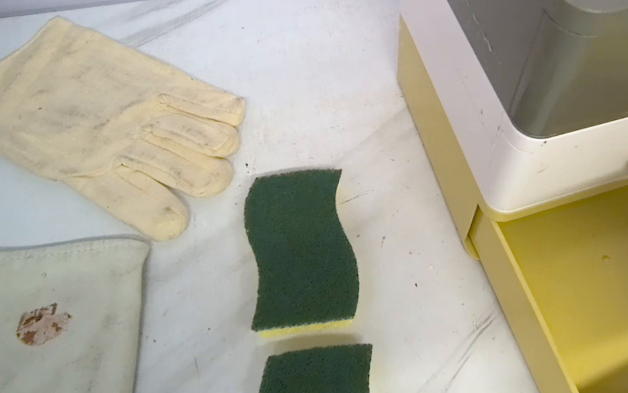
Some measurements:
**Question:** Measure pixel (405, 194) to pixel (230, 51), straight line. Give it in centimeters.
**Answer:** Just about 22.8 cm.

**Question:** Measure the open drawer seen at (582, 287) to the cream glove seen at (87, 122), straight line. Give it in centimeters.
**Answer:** Just about 42.2 cm.

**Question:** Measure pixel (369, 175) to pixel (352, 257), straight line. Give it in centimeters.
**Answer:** Just about 8.3 cm.

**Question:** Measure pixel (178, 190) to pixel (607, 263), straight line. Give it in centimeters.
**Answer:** Just about 34.2 cm.

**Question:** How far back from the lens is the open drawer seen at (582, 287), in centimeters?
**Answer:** Depth: 29.8 cm.

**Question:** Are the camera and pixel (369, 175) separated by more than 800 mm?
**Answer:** No.

